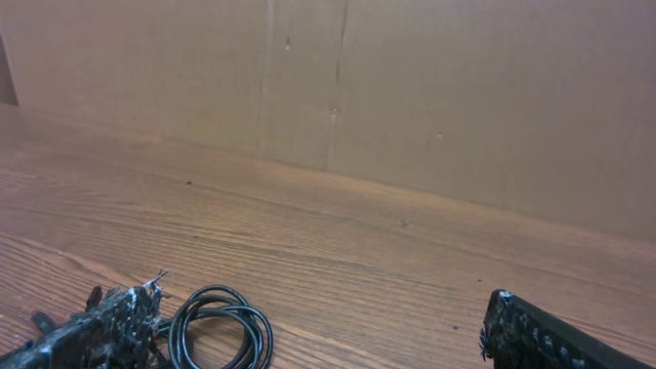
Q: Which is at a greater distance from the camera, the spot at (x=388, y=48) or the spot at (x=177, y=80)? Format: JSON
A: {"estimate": "spot at (x=177, y=80)"}
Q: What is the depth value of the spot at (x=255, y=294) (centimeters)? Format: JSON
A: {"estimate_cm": 34.6}
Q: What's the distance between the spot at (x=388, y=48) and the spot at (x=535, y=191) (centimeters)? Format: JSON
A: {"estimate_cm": 34.9}
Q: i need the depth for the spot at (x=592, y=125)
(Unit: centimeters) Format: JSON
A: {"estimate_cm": 51.0}
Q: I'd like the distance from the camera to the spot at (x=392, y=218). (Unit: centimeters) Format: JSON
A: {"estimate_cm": 51.7}
